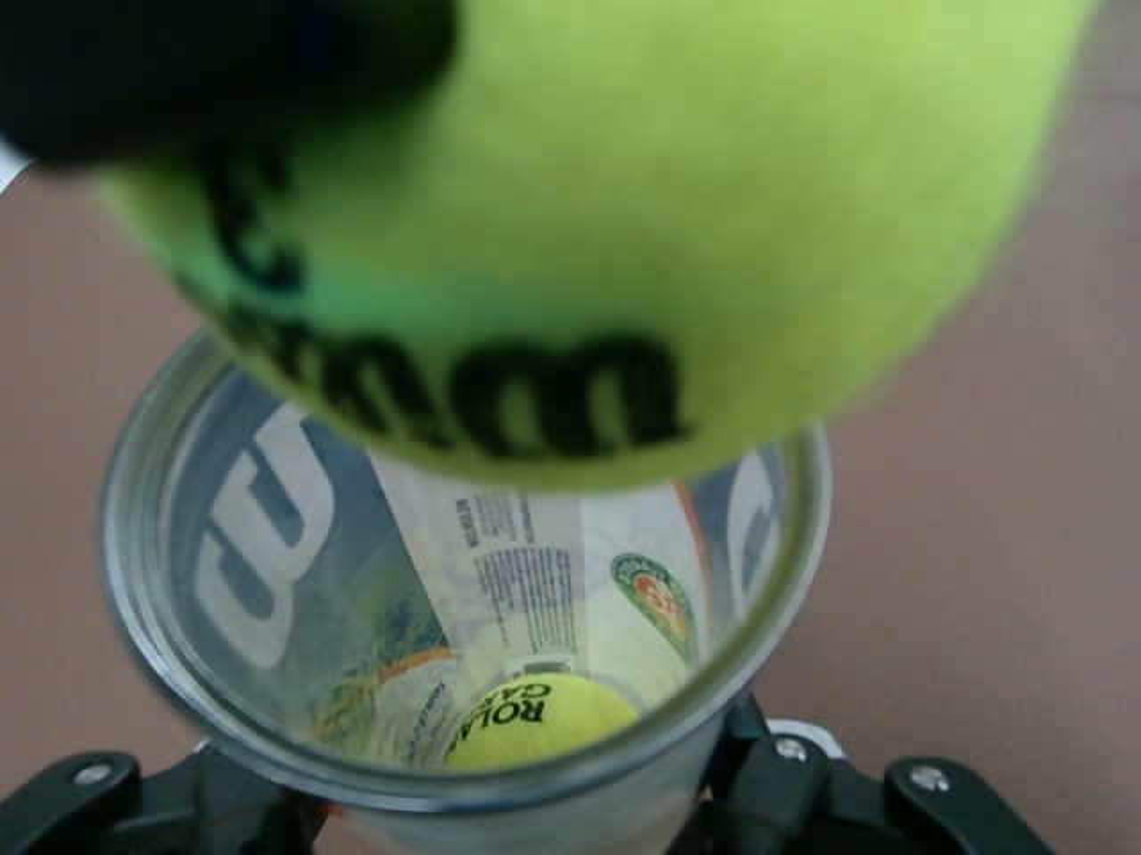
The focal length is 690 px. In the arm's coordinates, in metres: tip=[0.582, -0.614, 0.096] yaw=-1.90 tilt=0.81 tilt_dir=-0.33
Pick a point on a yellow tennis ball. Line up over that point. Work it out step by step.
Yellow tennis ball: pixel (541, 716)
Spot straight below the gripper: (535, 713)
Offset right in the picture ~ 0.001 m
Offset up in the picture ~ -0.001 m
Picture right, in the arm's axes = (cos(yaw), sin(yaw)) = (cos(-1.90), sin(-1.90)) = (-0.323, -0.946)
Picture up, in the arm's axes = (-sin(yaw), cos(yaw)) = (0.946, -0.323)
Move = offset right * picture right + offset up * picture up = 0.001 * (-0.323, -0.946) + (-0.001) * (0.946, -0.323) = (-0.001, -0.001) m
Goal = tip + move = (0.582, -0.614) + (-0.001, -0.001) = (0.581, -0.615) m
Distance to move = sqrt((-0.001)**2 + (-0.001)**2) = 0.001 m
Lined up already (within 0.02 m)? 0.001 < 0.02, so yes
